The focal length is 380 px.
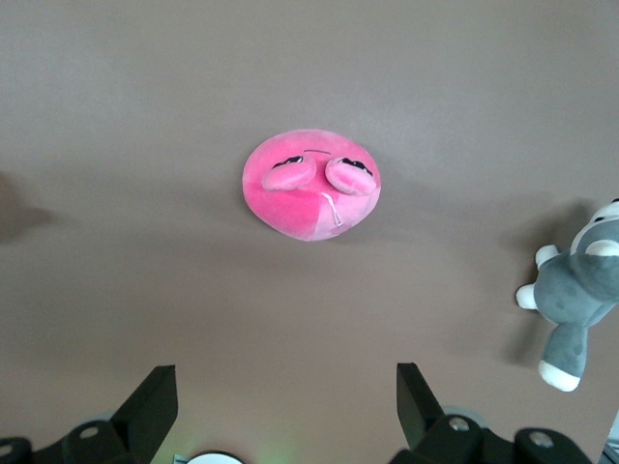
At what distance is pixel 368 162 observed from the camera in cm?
51.9

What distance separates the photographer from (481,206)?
0.598 meters

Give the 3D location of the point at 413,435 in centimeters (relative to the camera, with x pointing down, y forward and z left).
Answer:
(6.8, 12.6, -3.4)

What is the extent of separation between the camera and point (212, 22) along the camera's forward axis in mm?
552

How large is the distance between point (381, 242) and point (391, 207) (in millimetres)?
59

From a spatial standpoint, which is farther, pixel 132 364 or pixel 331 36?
pixel 132 364

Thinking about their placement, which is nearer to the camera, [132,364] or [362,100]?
[362,100]

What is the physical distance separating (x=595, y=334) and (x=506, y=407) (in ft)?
0.646

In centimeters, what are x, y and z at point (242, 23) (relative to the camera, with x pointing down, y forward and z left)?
(-31.2, 55.1, 10.3)

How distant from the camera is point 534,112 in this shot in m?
0.569

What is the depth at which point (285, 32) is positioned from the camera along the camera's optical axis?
553 mm

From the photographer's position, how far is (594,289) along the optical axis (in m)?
0.499

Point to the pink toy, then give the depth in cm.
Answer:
(311, 185), 46.3 cm

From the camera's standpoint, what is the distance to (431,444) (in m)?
0.096

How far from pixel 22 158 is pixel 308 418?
651mm

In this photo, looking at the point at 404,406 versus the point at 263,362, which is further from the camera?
the point at 263,362

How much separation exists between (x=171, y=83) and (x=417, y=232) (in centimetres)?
45.0

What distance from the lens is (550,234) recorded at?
605 millimetres
